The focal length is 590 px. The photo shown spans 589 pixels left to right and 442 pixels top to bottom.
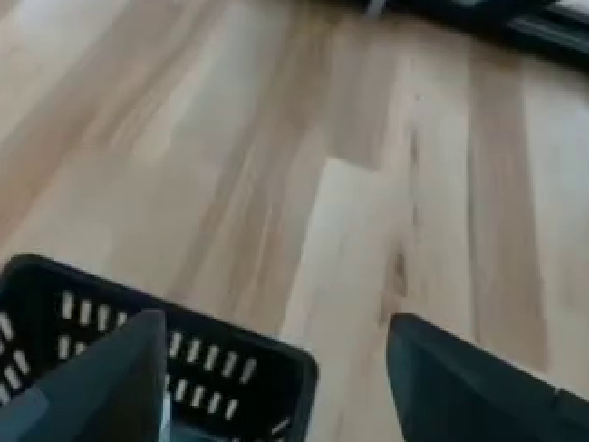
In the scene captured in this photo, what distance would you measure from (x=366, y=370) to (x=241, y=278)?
71 millimetres

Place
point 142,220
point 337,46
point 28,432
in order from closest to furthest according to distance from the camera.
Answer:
point 28,432 < point 142,220 < point 337,46

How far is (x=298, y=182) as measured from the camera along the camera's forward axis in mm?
332

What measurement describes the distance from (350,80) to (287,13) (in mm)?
85

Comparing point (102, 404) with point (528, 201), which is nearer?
point (102, 404)

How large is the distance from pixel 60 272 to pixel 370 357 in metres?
0.142

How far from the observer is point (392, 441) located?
24.2 cm

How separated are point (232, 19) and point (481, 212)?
0.724 feet

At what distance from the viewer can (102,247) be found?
267 mm

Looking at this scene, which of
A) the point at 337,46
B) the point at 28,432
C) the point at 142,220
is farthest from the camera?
the point at 337,46

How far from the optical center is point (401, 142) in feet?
1.249

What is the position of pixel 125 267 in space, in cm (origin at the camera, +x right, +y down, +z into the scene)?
(-7.8, 2.1, 26.3)

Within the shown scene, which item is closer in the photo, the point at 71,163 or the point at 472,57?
the point at 71,163

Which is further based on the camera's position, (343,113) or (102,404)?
(343,113)

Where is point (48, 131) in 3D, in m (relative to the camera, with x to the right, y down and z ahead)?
(-0.134, -0.049, 0.308)

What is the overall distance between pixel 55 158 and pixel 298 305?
0.147 m

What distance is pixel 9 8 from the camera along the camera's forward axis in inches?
14.62

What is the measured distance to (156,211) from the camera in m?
0.291

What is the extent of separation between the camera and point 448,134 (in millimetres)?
398

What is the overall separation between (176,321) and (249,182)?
0.453 feet

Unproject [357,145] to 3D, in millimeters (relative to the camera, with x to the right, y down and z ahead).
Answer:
(37, -45, 367)

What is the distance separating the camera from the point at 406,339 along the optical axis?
96 millimetres

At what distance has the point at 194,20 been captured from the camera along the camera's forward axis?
0.415 meters
